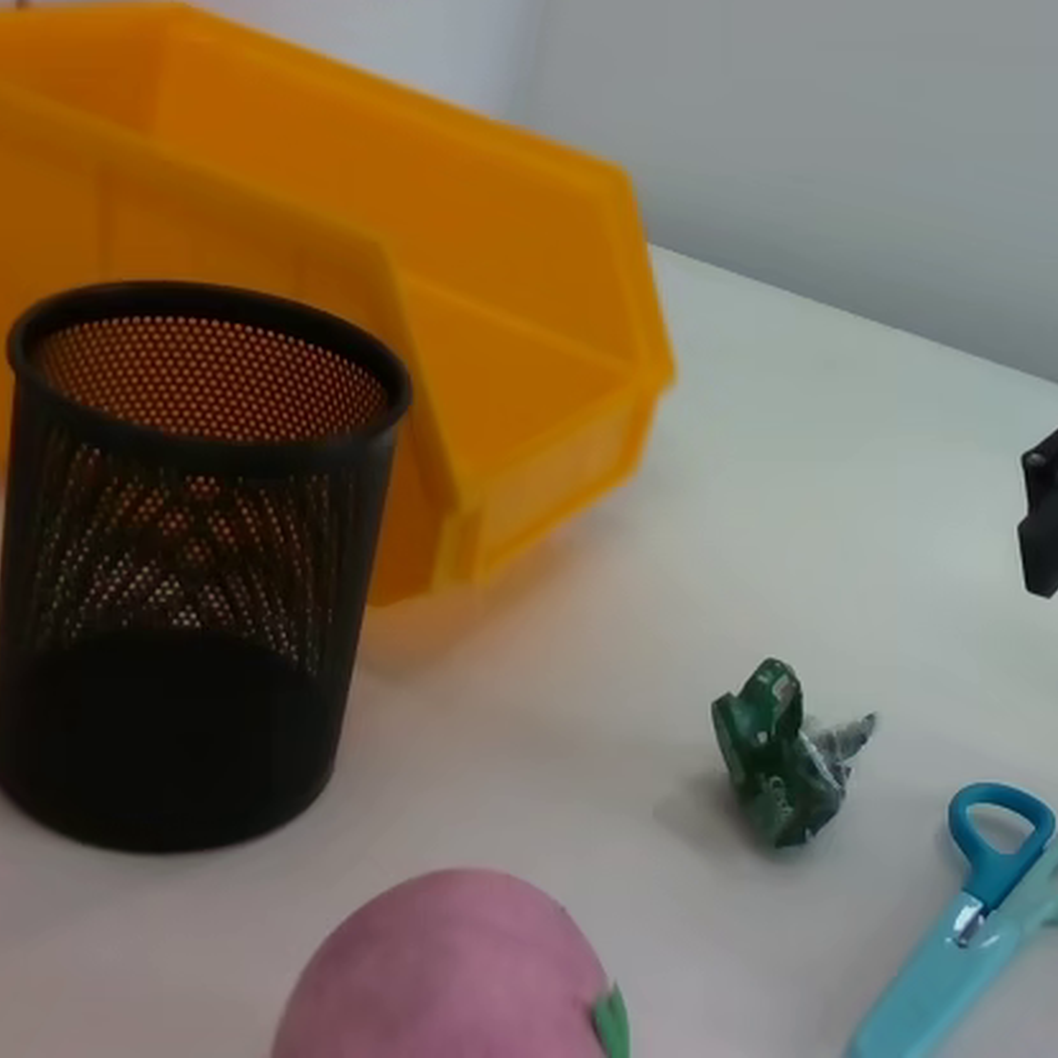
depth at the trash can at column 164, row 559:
12.3 inches
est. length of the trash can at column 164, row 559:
5.0 inches
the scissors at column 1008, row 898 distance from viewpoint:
15.5 inches
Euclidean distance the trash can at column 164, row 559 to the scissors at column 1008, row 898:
8.7 inches
